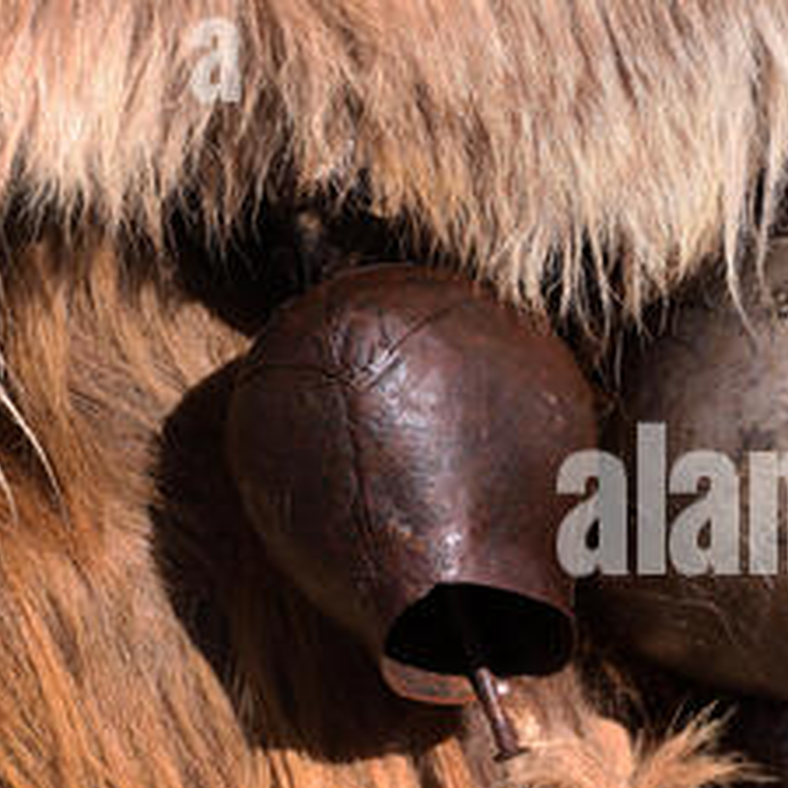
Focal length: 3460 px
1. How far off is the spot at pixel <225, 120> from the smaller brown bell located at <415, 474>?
about 11.8 cm
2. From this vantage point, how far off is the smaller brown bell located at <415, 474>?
about 103.2 cm
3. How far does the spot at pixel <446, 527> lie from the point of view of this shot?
about 103.5 cm
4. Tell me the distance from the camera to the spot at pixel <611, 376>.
about 109.4 cm
